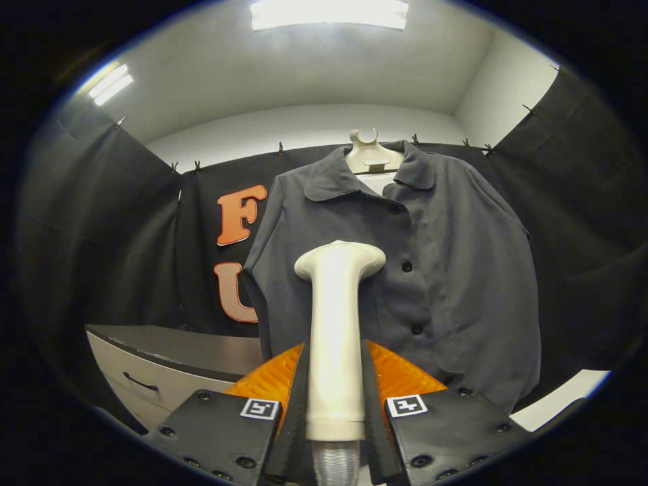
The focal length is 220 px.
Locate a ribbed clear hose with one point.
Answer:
(337, 464)

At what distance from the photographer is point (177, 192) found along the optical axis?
3.959ft

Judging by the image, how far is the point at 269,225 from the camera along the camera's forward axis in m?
0.359

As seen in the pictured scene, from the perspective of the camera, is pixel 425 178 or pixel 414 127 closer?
pixel 425 178

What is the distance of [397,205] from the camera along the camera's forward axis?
0.323 m

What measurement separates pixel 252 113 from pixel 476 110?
252.2cm

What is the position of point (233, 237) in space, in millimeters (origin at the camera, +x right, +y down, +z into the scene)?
(-472, -33, 1084)

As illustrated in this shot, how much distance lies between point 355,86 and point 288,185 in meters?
2.314

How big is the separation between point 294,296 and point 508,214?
0.387 metres

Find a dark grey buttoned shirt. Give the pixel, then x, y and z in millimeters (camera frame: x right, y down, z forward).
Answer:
(437,270), at (163, 44, 287)

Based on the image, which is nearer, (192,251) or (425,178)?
(425,178)

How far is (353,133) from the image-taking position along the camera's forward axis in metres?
0.437

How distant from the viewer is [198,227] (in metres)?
1.145

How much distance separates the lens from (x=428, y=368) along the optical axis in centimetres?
22.9

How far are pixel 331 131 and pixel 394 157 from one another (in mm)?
1852

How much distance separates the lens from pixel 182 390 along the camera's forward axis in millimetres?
241

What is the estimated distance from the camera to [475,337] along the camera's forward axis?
240mm

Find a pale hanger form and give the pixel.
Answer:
(370, 156)

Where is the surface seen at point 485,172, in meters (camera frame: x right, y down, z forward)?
(1.003, -0.526, 1.050)

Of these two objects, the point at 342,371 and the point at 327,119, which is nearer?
the point at 342,371

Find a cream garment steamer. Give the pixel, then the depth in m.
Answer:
[337, 324], 0.130 m
